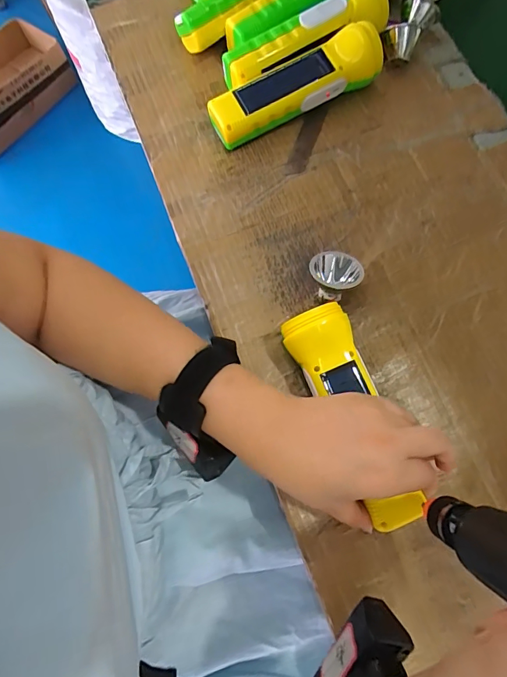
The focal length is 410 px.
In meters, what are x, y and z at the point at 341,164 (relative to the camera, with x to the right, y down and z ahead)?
(0.085, -0.167, 0.382)

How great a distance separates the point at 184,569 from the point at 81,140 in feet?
4.290

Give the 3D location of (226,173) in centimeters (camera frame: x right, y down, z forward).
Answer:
(-2.5, -15.6, 38.1)

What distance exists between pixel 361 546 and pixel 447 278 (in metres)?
0.232

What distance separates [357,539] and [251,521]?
0.337 ft

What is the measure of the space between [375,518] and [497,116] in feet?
1.285

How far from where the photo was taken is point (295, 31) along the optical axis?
369 millimetres

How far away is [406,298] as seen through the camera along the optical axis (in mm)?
351

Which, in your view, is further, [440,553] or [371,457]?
[440,553]

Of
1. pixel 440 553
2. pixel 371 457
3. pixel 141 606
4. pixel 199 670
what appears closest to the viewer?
pixel 371 457

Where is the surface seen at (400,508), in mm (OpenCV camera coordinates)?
(103, 117, 284)

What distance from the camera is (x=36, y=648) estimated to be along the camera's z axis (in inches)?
6.28

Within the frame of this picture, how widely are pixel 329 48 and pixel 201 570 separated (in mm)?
474

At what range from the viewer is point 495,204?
0.366m

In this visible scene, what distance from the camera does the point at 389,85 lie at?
1.316ft

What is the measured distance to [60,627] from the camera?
166mm

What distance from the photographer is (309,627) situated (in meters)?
0.372

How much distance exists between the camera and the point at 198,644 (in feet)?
1.177

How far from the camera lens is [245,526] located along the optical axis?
366 mm

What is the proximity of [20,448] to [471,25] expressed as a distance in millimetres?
690

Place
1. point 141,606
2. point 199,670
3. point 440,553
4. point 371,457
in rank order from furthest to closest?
point 199,670, point 440,553, point 141,606, point 371,457

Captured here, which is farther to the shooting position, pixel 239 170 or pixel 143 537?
pixel 239 170

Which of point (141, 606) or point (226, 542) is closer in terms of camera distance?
point (141, 606)
